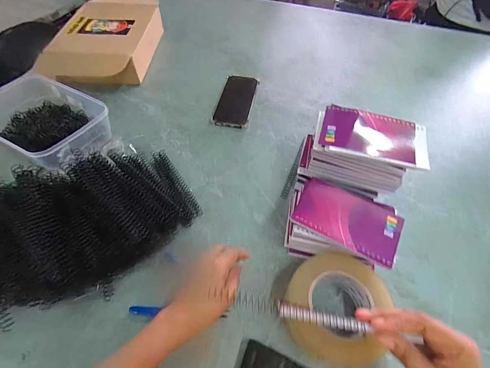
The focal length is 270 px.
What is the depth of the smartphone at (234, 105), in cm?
61.8
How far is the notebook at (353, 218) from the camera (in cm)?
36.5
